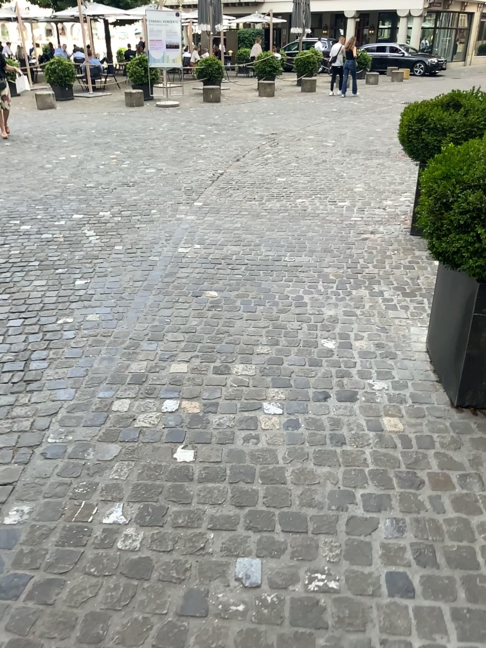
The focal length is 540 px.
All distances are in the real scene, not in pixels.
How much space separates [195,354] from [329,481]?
3.71 feet

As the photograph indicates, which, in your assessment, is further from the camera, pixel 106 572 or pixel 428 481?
pixel 428 481

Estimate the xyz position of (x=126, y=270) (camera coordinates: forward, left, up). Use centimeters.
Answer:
(404, 87, 35)

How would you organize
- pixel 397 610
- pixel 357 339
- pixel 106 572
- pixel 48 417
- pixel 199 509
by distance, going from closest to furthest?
pixel 397 610 → pixel 106 572 → pixel 199 509 → pixel 48 417 → pixel 357 339

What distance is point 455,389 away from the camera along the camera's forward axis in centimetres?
241

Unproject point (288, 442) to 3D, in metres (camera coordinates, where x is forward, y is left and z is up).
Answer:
(2.20, -0.19, -0.51)

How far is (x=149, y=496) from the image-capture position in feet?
6.33

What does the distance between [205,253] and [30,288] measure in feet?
4.45

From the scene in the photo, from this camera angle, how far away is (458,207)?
206cm

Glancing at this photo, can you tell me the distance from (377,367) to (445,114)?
102 inches

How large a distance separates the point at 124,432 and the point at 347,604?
44.9 inches

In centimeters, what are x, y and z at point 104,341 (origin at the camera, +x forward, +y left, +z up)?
(303, 78, -14)

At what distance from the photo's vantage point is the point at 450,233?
2.10 meters

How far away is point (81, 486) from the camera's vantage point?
1.98 meters

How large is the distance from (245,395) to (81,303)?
1.53 meters

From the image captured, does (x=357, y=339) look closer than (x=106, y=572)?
No

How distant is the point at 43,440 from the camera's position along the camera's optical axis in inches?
88.1

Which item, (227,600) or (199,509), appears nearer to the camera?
(227,600)

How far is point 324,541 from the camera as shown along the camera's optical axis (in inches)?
67.9

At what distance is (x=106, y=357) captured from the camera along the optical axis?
9.41 ft

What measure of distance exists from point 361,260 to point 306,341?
1.37 metres

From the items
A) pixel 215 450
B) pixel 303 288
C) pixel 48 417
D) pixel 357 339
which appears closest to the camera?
pixel 215 450

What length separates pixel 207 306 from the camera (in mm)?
3439
